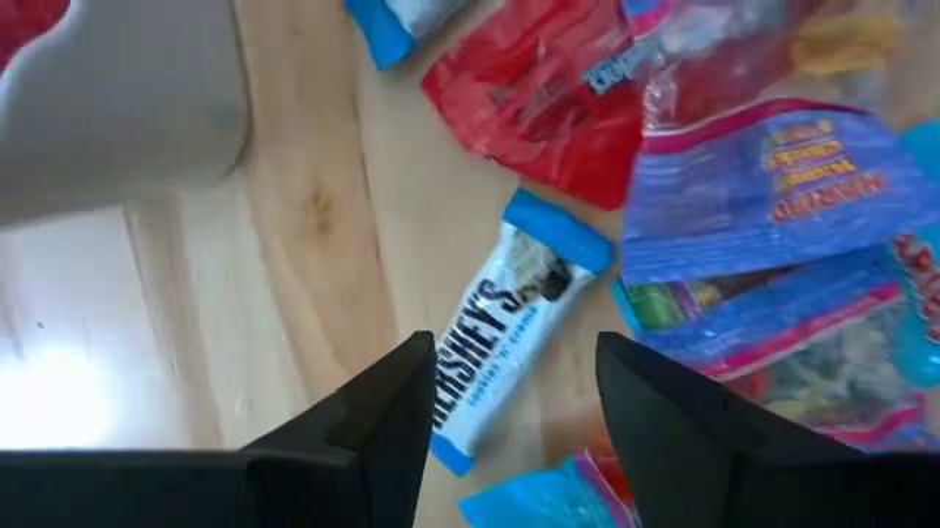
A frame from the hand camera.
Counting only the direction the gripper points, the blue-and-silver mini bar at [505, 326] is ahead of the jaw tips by 32 millimeters.
